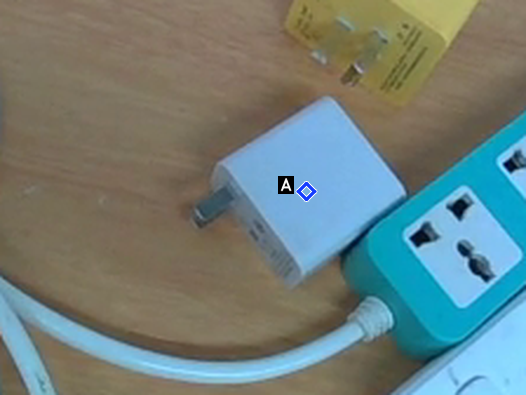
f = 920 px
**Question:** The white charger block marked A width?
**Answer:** I'd estimate 2.1 inches.

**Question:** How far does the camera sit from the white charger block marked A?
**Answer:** It's roughly 12.7 inches from the lens.

